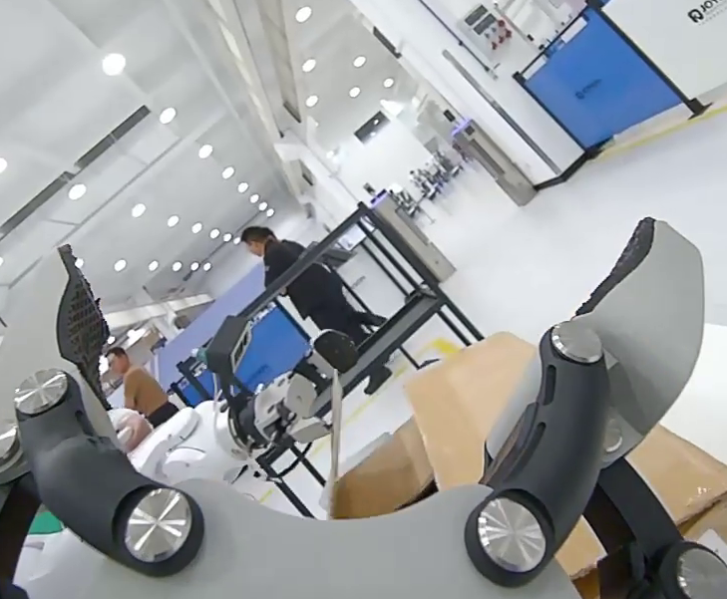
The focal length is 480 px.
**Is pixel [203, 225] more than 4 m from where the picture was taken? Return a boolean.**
true

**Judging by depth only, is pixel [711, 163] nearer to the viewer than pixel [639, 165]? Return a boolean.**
true

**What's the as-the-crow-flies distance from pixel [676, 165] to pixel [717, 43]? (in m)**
0.87 m

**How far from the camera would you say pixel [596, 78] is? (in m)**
3.62 m

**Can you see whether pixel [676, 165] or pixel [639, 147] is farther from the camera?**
pixel [639, 147]

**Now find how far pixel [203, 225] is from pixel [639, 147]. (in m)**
5.17 m

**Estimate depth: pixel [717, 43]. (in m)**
2.69 m

